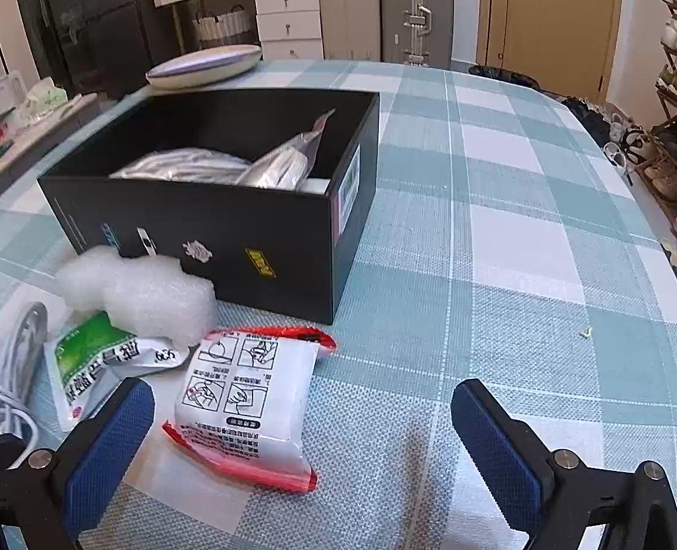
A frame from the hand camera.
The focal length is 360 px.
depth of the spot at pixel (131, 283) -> That's 14.8 centimeters.
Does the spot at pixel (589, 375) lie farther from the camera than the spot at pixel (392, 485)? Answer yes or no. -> yes
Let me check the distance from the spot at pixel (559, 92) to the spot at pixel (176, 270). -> Just about 256.1 centimeters.
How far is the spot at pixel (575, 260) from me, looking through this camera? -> Somewhere near 20.6 centimeters.
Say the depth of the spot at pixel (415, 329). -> Maybe 17.3 centimeters.
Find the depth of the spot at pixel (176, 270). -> It's 15.7 centimeters away.
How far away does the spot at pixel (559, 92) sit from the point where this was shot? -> It's about 182.4 centimeters away.
